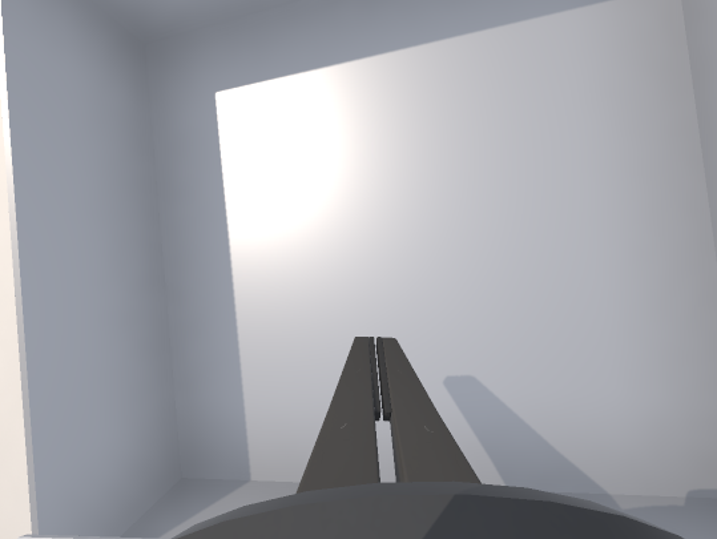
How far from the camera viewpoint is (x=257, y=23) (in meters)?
0.140

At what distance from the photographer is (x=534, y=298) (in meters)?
0.124

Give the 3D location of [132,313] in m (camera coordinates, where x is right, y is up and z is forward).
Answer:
(-0.102, -0.019, 0.133)

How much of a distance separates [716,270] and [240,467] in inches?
8.40

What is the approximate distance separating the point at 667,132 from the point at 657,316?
0.069 meters

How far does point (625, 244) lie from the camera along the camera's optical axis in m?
0.119

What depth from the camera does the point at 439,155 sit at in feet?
0.422

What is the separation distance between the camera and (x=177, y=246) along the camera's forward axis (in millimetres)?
150

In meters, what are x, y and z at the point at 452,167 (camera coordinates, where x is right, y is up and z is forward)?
(0.040, 0.044, 0.128)

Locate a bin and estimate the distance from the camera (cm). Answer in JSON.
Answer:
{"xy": [393, 198], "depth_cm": 13.2}

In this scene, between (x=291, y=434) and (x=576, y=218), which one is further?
(x=291, y=434)

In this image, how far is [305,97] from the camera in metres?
0.137

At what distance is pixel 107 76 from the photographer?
128 mm

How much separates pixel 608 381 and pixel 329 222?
0.128 m

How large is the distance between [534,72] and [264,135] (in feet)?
0.391

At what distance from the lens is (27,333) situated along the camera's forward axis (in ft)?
0.312
